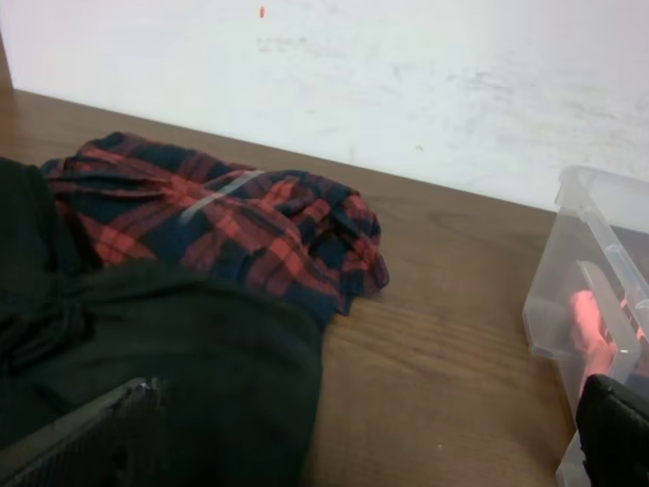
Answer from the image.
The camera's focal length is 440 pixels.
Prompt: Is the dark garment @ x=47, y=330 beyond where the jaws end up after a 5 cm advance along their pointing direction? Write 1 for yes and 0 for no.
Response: 1

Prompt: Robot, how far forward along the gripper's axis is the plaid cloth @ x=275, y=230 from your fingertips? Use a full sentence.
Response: The gripper's remaining advance to be level with the plaid cloth @ x=275, y=230 is 22.7 cm.

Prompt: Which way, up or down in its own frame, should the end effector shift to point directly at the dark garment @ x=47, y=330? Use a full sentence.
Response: To aim directly at the dark garment @ x=47, y=330, the end effector must shift, in its own frame, down.

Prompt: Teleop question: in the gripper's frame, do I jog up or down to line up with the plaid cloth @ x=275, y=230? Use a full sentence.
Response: To aim directly at the plaid cloth @ x=275, y=230, the end effector must shift, in its own frame, down.

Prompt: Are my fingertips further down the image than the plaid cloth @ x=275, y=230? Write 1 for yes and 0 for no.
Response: 1.

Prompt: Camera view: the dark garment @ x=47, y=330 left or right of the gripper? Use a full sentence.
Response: To grasp the dark garment @ x=47, y=330, the jaws have to slide left.

